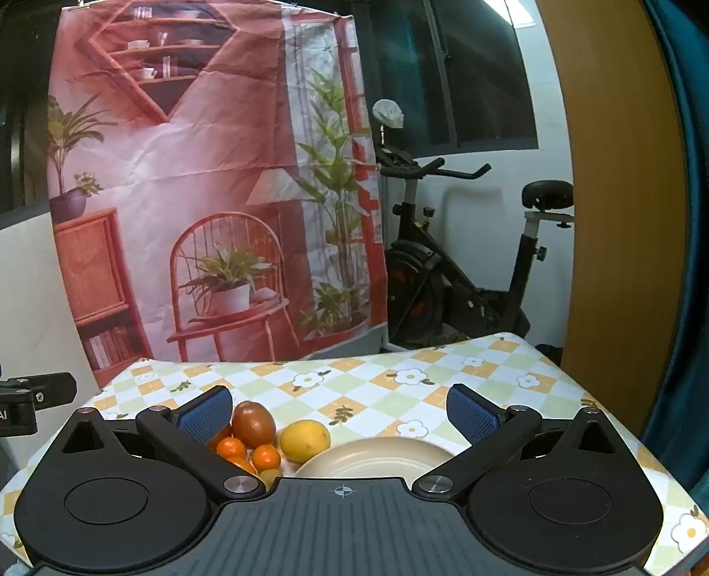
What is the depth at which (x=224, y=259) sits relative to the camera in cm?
103.5

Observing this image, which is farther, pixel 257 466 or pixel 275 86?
pixel 275 86

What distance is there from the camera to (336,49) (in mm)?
1106

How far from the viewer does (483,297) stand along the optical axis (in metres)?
1.120

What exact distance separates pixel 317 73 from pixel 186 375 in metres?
1.198

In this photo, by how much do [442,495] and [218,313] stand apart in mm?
1087

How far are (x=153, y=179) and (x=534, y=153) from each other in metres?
1.450

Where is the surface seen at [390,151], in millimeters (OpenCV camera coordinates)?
(240, -746, 1424)

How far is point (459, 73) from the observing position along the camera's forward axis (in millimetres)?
1338

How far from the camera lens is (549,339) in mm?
1317

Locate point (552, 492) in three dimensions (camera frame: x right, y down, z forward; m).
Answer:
(0.041, 0.035, 0.046)

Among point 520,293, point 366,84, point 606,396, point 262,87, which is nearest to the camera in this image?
point 606,396

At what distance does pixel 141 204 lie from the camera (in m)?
0.818

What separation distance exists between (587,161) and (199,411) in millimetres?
874

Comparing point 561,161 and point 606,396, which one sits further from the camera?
point 561,161

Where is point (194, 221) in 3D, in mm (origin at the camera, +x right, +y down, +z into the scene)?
(-454, -277, 941)

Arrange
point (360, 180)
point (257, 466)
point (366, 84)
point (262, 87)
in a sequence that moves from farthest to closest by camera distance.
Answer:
point (366, 84)
point (360, 180)
point (262, 87)
point (257, 466)

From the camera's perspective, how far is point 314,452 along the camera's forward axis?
358 mm

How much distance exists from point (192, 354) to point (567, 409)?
104.2cm

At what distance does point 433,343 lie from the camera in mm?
1542

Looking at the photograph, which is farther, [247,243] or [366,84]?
[366,84]

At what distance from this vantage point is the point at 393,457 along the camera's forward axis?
362 mm

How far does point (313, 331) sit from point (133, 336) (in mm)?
695
